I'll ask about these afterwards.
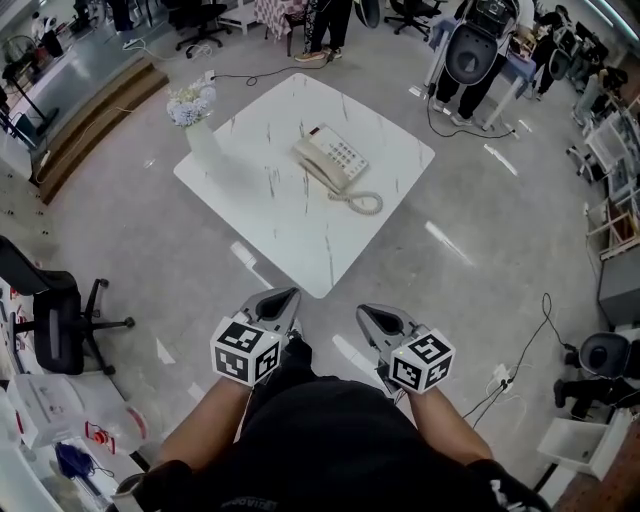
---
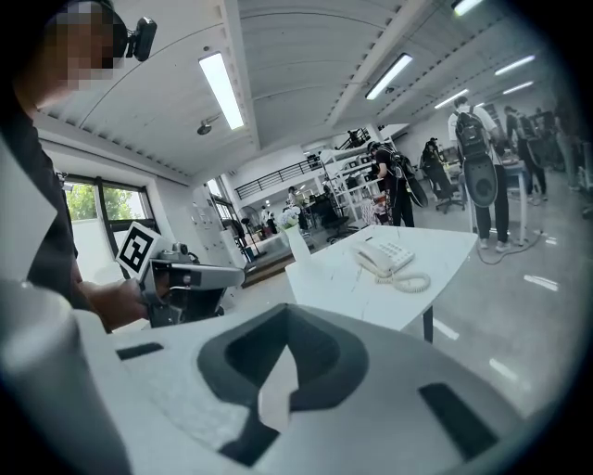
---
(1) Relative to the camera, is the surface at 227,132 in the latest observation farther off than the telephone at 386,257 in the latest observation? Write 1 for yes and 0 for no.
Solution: 1
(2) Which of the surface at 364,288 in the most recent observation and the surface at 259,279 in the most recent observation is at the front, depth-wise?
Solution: the surface at 364,288 in the most recent observation
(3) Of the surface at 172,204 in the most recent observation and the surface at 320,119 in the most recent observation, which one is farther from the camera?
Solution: the surface at 320,119 in the most recent observation
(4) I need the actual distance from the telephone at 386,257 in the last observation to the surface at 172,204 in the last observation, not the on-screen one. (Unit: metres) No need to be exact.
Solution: 3.0 meters
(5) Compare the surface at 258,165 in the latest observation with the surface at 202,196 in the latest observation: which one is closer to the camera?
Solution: the surface at 202,196 in the latest observation
